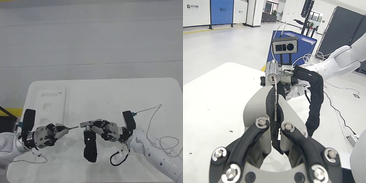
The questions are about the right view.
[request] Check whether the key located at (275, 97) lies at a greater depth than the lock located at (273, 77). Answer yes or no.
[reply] No
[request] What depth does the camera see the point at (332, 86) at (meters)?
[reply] About 2.479 meters
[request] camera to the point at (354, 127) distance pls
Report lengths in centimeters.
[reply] About 151.9 centimeters
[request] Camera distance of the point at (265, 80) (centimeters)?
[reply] About 24.7 centimeters
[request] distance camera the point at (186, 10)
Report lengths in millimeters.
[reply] About 2965 millimeters
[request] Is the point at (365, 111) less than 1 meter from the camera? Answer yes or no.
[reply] No
